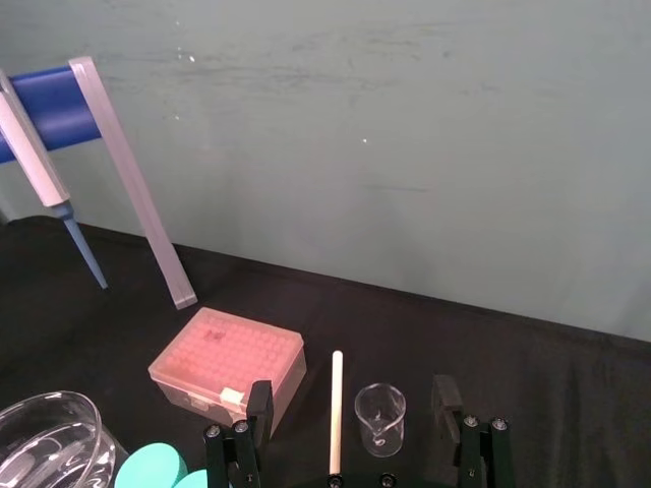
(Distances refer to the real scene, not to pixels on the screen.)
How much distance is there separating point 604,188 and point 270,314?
20.01 inches

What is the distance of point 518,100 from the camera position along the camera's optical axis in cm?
55.1

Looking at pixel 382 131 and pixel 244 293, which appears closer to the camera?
pixel 244 293

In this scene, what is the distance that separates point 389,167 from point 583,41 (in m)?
0.315

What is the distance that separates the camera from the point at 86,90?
382mm

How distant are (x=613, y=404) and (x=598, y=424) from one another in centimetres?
2.7

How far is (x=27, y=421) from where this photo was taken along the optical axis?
262 millimetres

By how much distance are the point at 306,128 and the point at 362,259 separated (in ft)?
0.979

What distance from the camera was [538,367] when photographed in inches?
14.76

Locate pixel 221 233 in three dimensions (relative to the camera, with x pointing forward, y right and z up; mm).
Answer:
(988, -267, 42)

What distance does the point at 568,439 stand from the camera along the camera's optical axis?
0.322 meters

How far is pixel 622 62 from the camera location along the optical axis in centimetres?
48.1

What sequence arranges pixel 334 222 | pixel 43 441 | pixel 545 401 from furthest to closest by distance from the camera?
pixel 334 222, pixel 545 401, pixel 43 441

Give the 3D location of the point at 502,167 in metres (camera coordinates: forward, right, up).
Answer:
(0.616, 0.268, 0.129)

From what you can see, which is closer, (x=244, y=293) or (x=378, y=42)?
(x=244, y=293)

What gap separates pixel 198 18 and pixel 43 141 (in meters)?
0.405

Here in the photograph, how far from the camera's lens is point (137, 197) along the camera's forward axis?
0.427 metres

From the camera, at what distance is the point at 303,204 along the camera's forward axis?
825 millimetres

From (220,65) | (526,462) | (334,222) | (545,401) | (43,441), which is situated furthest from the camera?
(334,222)

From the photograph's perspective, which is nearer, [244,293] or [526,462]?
[526,462]

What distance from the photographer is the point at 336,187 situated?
2.510 ft

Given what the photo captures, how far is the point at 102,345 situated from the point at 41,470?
0.683ft

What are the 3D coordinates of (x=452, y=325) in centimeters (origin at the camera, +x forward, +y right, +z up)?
(42.5, 13.0, -8.0)
